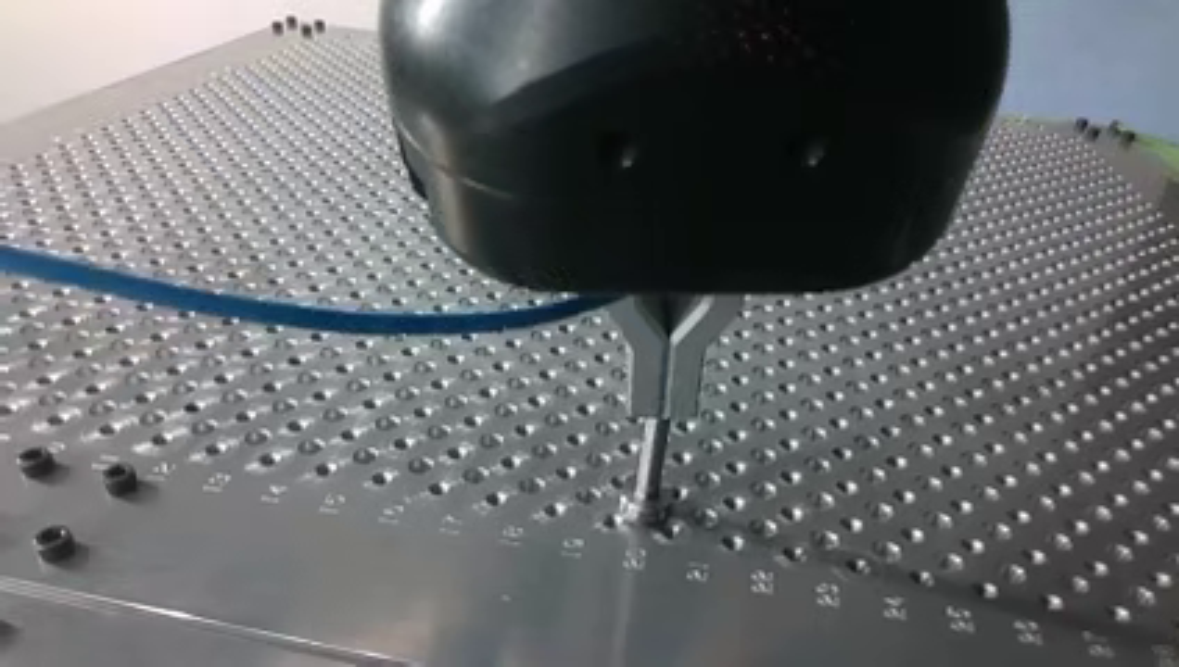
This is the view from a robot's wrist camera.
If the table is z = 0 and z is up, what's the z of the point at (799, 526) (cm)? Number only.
0.0
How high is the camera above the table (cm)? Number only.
19.4
